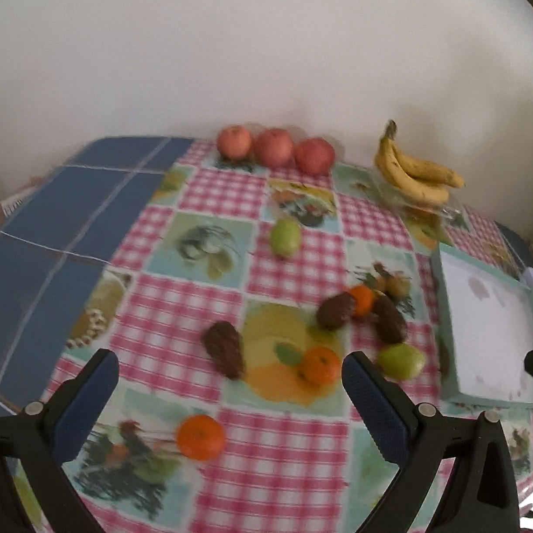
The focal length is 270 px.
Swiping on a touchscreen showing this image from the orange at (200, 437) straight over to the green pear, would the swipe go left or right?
right
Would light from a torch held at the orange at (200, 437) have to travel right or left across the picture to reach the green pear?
right
